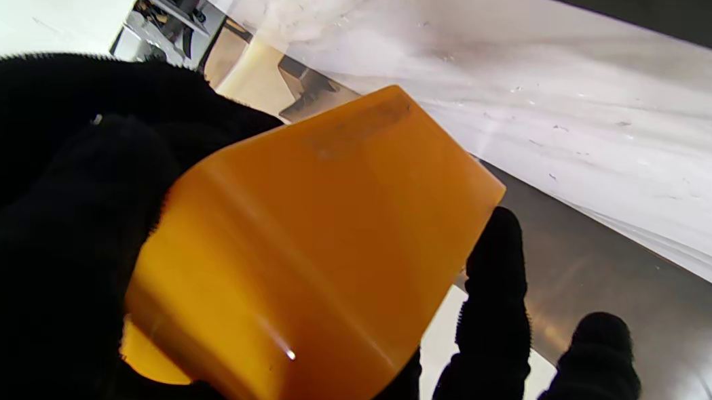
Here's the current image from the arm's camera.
Need depth of point (670, 51) from the camera. Tell me briefly. -> The picture puts point (670, 51) at a depth of 13.1 centimetres.
Relative to point (632, 190), how far back does point (214, 60) sit? Tell me briefly. -> The range offset of point (214, 60) beyond point (632, 190) is 70.4 centimetres.
For point (608, 28) and point (373, 55), whose distance to the camera is larger? Use a full sentence. -> Checking point (608, 28) against point (373, 55), the farther from the camera turns out to be point (373, 55).
How far from the camera would you say point (699, 222) is? Tell me briefly. -> Point (699, 222) lies at roughly 25.6 centimetres from the camera.
How far off is point (584, 114) from whoever took this picture? Tell me briefly. -> Looking through the camera, point (584, 114) is about 21.9 centimetres away.
Please compute the straight-line distance between point (632, 190) and point (214, 60). Tell me briefly. -> As the crow flies, point (632, 190) to point (214, 60) is 97.8 centimetres.
